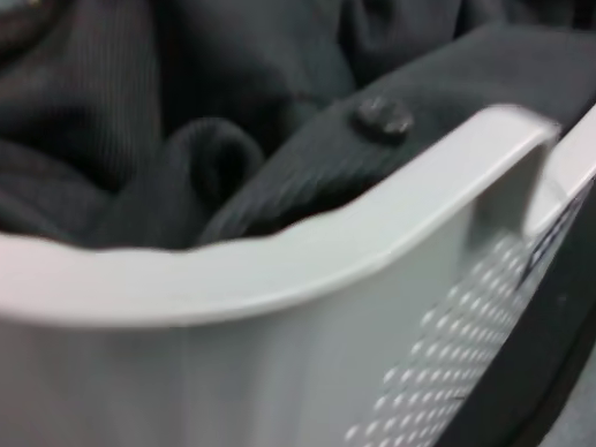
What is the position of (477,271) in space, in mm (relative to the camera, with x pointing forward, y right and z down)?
(151, 39, 10)

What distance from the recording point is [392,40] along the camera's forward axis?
8.04 inches

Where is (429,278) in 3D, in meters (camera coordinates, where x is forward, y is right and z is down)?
(0.123, 0.023, 0.010)

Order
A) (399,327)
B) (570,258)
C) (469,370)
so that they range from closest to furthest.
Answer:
(399,327)
(469,370)
(570,258)

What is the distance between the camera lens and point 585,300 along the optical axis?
0.312 m

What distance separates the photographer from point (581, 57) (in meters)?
0.184

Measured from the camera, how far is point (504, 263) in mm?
167

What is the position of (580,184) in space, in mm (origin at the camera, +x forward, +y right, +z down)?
(149, 60, -8)

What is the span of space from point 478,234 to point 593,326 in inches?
7.80

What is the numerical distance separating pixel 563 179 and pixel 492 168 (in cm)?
5.9

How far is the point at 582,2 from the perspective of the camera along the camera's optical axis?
0.227 meters

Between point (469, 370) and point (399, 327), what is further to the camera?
point (469, 370)

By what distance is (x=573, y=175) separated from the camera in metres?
0.150

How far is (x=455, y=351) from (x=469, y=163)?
0.094 m

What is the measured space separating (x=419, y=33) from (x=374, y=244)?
137 mm

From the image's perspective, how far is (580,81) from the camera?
0.176 meters

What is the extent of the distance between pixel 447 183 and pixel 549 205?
58 millimetres

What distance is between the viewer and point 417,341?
0.471 feet

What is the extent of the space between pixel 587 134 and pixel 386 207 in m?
0.093

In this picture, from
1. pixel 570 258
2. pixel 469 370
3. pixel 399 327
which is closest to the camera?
pixel 399 327

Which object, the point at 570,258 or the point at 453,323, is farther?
the point at 570,258

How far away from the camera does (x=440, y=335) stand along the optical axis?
155 mm

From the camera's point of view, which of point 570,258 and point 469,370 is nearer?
point 469,370
